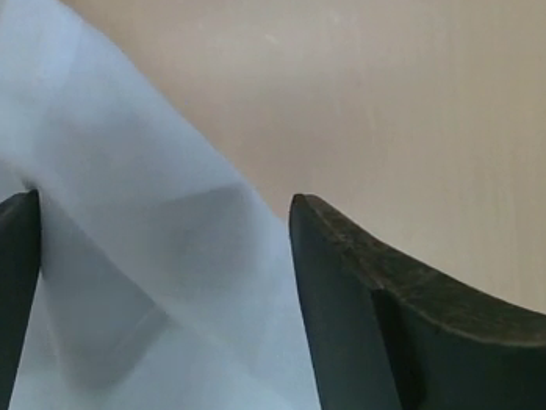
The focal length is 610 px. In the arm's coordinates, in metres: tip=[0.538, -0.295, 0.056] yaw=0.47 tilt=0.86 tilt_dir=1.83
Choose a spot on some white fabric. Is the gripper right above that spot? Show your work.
White fabric: pixel (165, 392)
Going straight down, the gripper lands at: (156, 199)
Offset right in the picture ~ 0.001 m
Offset up in the picture ~ -0.051 m
Picture right, in the arm's axes = (cos(yaw), sin(yaw)) = (cos(0.47), sin(0.47)) = (0.892, 0.453)
Picture up, in the arm's axes = (-sin(yaw), cos(yaw)) = (-0.453, 0.892)
Move = offset right * picture right + offset up * picture up = 0.001 * (0.892, 0.453) + (-0.051) * (-0.453, 0.892) = (0.024, -0.045) m
New position = tip + move = (0.538, -0.295) + (0.024, -0.045) = (0.562, -0.340) m
Distance to move = sqrt(0.024**2 + (-0.045)**2) = 0.051 m
Lined up (within 0.02 m)? 0.051 >= 0.02, so no
